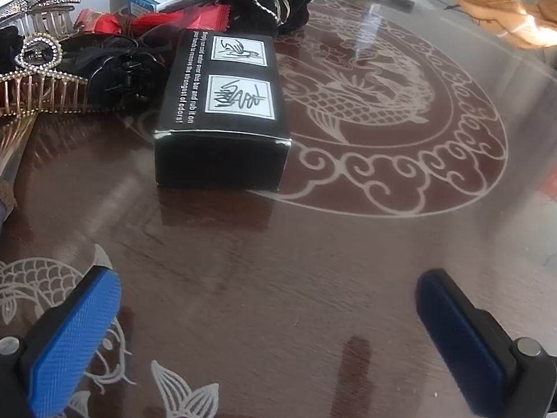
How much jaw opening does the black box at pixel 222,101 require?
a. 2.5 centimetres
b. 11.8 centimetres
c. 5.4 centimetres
c
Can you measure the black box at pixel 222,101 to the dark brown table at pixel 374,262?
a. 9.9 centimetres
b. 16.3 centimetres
a
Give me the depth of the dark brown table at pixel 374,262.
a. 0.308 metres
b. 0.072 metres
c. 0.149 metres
c
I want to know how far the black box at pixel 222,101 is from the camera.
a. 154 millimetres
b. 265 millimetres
a
